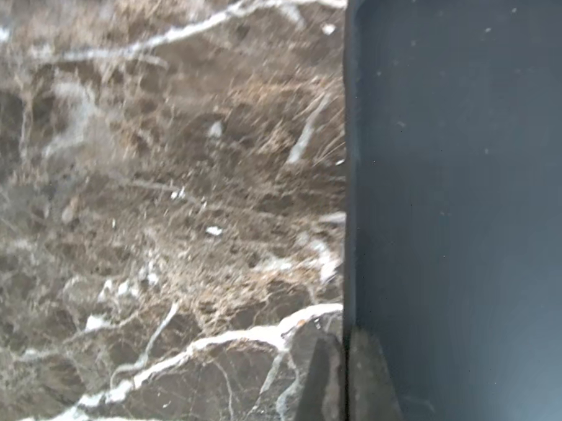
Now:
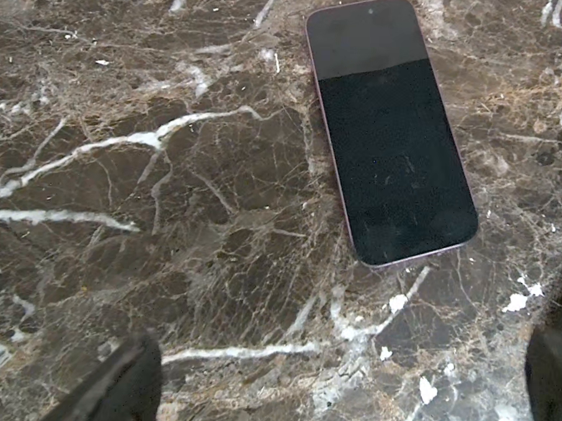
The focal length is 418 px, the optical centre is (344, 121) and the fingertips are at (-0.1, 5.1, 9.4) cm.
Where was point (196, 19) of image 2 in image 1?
[317, 175]
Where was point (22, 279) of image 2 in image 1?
out of view
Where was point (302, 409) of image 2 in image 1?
out of view
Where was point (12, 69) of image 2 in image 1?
[116, 237]
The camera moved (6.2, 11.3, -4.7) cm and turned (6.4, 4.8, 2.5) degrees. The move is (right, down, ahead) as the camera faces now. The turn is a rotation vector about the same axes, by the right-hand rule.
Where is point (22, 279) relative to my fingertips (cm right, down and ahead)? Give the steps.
Same point in image 1: out of view, so can't triangulate
Estimated depth ≈ 20.9 cm
Right of the camera ≈ -16.2 cm
Down from the camera ≈ 7.4 cm
Offset = (right, down, depth) - fingertips = (-16.2, 7.4, 20.9) - (-0.1, 5.1, 9.4) = (-16.1, 2.3, 11.5) cm
Between the fingers? no
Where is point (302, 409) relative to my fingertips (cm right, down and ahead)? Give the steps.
Same point in image 1: out of view, so can't triangulate
Estimated depth ≈ 19.8 cm
Right of the camera ≈ -2.0 cm
Down from the camera ≈ 12.8 cm
Offset = (right, down, depth) - fingertips = (-2.0, 12.8, 19.8) - (-0.1, 5.1, 9.4) = (-1.9, 7.7, 10.4) cm
Between the fingers? no
